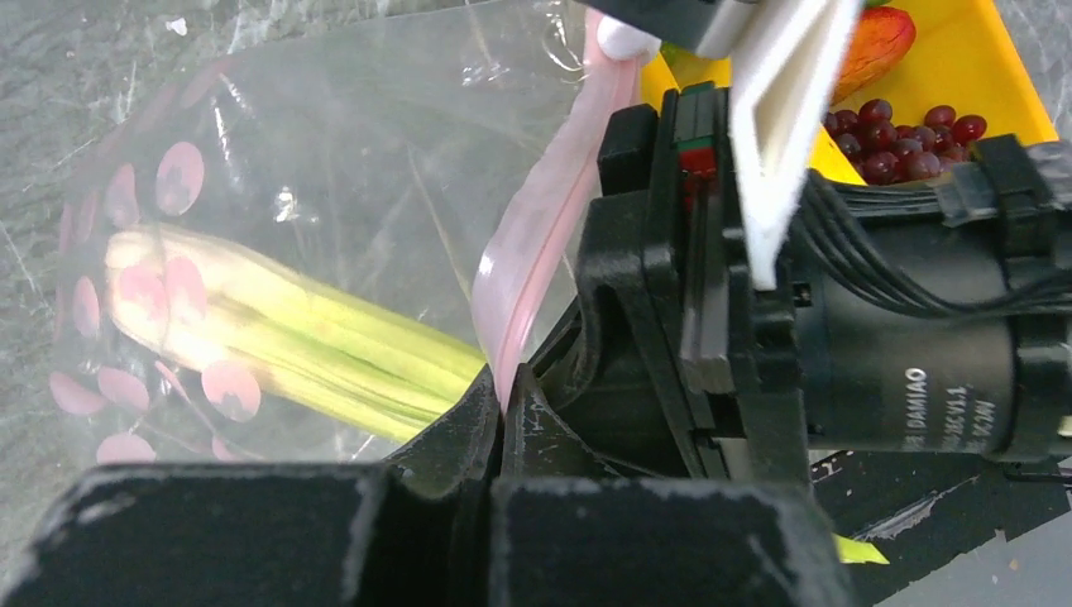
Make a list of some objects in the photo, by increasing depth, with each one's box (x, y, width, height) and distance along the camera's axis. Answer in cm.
red mango: [832, 6, 85, 98]; 36.2 cm
red grape: [858, 121, 40, 31]; 36.3 cm
red grape: [836, 133, 27, 28]; 36.5 cm
red grape: [858, 99, 36, 25]; 36.9 cm
red grape: [834, 109, 26, 24]; 37.2 cm
yellow tray: [642, 0, 416, 183]; 38.9 cm
red grape: [952, 115, 35, 30]; 39.1 cm
red grape: [923, 105, 34, 24]; 40.6 cm

